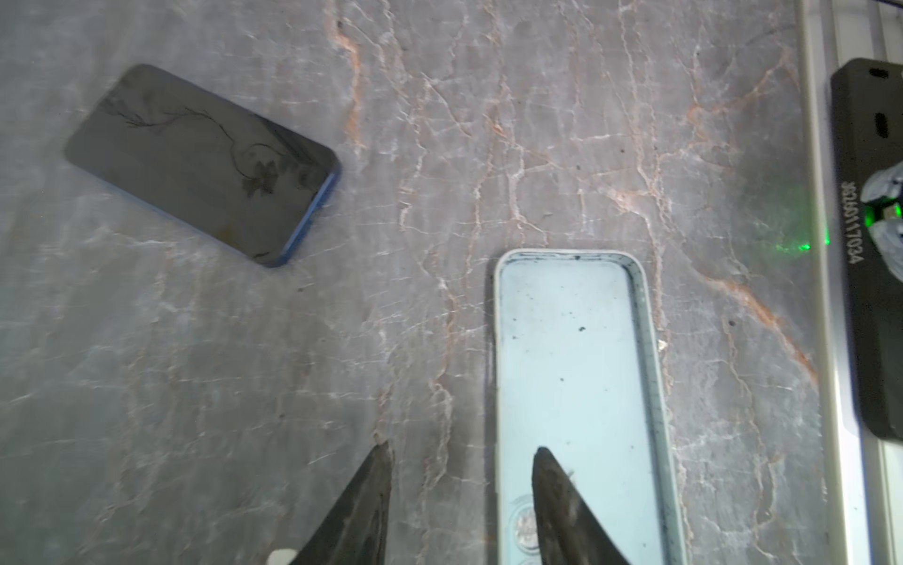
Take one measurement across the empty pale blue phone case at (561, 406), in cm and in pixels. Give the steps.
True span ≈ 7.6 cm
Edges: (495, 407), (661, 406)
Span in pixels = √((661 − 495)² + (407 − 406)²) = 166 px
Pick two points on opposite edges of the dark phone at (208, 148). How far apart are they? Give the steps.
True span ≈ 7.0 cm
Edges: (172, 216), (233, 102)
Span in pixels = √((233 − 172)² + (216 − 102)²) = 129 px
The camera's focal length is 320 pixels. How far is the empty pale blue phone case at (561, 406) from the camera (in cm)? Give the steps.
Depth = focal length × true span / span in pixels = 320 × 7.6 / 166 = 14.7 cm
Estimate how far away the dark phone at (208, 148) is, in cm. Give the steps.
Depth = focal length × true span / span in pixels = 320 × 7.0 / 129 = 17.4 cm
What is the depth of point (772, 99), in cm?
19.2
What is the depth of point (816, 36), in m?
0.20
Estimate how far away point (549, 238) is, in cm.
17.0
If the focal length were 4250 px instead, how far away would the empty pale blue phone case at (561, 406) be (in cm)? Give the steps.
Depth = focal length × true span / span in pixels = 4250 × 7.6 / 166 = 194.6 cm
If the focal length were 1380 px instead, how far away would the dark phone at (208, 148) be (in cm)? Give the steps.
Depth = focal length × true span / span in pixels = 1380 × 7.0 / 129 = 74.9 cm
